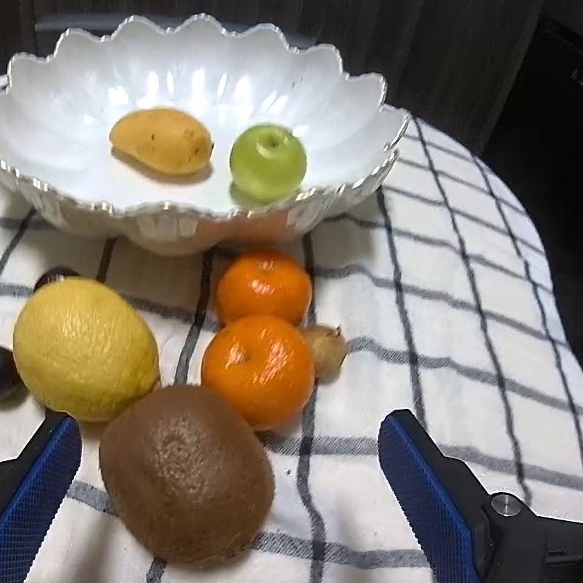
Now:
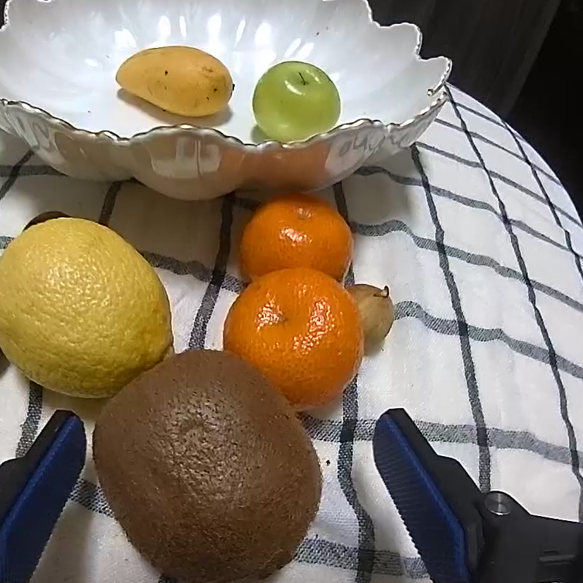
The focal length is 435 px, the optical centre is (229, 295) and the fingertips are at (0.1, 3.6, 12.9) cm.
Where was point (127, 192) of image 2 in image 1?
[121, 246]
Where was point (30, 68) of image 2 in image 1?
[34, 127]
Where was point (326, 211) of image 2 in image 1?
[288, 264]
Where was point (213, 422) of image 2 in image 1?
[187, 437]
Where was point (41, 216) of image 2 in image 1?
[51, 272]
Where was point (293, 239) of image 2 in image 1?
[258, 290]
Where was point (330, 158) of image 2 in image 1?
[289, 221]
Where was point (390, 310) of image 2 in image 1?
[342, 346]
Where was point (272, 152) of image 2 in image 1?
[239, 219]
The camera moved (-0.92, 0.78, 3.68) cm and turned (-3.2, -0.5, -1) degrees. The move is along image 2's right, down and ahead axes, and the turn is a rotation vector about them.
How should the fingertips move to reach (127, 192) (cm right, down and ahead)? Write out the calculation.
Match in image 1: (121, 246)
Lens distortion: too large to triangulate
Estimated depth ≈ 20.9 cm
Right of the camera ≈ -5.1 cm
Down from the camera ≈ -5.1 cm
From the fingertips = (right, down, depth) − fingertips = (-5.1, -5.1, 20.9) − (0.1, 3.6, 12.9) = (-5.2, -8.7, 8.0) cm
Between the fingers? no
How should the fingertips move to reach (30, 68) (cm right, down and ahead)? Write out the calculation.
Match in image 1: (34, 127)
Lens distortion: too large to triangulate
Estimated depth ≈ 23.1 cm
Right of the camera ≈ -12.8 cm
Down from the camera ≈ -14.7 cm
From the fingertips = (right, down, depth) − fingertips = (-12.8, -14.7, 23.1) − (0.1, 3.6, 12.9) = (-12.9, -18.3, 10.2) cm
Between the fingers? no
